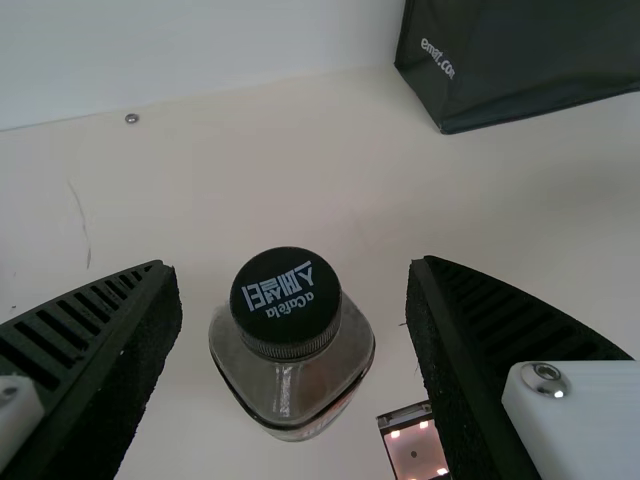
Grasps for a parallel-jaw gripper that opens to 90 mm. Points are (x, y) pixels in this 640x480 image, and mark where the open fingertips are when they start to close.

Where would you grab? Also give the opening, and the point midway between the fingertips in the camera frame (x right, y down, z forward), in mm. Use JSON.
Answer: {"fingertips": [[261, 249], [300, 442]], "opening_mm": 82, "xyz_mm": [-17, 41, 160]}

